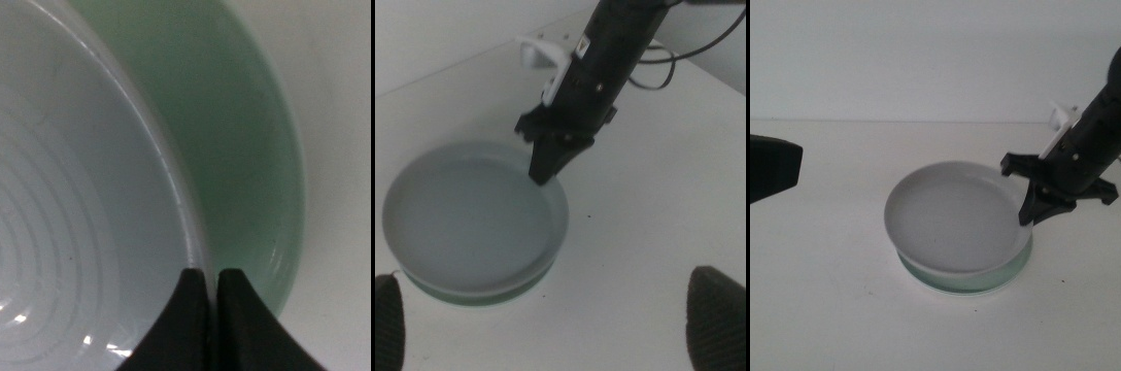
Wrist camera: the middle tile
the pale mint green bowl near [478, 297] offset from gripper (L/R)	5.5 centimeters left
left or right from the fingertips to the whitish bowl near [469, 223]	left
end effector to the pale mint green bowl near [478, 297] axial	30.3 centimeters
forward reach from the fingertips to the whitish bowl near [469, 223]	36.4 centimeters
